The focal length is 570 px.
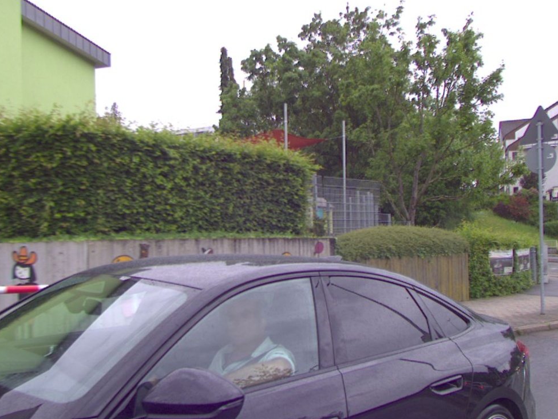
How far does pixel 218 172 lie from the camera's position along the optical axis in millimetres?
10294

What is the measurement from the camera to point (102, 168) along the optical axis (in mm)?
8608

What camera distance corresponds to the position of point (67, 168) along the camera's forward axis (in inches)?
326

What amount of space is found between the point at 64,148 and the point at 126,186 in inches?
43.4

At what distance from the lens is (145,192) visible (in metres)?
9.19

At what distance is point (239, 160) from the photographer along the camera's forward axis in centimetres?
1067

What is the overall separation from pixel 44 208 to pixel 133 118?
195cm

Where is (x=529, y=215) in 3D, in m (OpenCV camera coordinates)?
(32.46, 0.84, 76.22)

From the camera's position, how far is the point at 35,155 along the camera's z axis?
832 cm

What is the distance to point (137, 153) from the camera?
9006mm

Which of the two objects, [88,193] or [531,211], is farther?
[531,211]

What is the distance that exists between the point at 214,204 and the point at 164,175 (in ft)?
3.70

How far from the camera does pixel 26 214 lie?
8300 millimetres

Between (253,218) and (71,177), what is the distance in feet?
12.4

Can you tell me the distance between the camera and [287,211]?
38.6 feet

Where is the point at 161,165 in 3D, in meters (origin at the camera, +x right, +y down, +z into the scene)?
(-1.98, -0.70, 9.46)

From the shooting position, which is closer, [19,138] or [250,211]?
[19,138]

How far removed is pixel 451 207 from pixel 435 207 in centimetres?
218

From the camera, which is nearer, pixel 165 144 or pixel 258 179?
pixel 165 144

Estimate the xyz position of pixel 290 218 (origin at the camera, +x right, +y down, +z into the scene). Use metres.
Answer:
(0.22, 0.19, 11.82)

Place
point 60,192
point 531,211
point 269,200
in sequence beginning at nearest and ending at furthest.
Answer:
point 60,192 → point 269,200 → point 531,211

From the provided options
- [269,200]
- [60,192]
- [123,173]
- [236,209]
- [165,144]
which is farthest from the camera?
[269,200]

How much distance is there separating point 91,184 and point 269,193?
3.86m
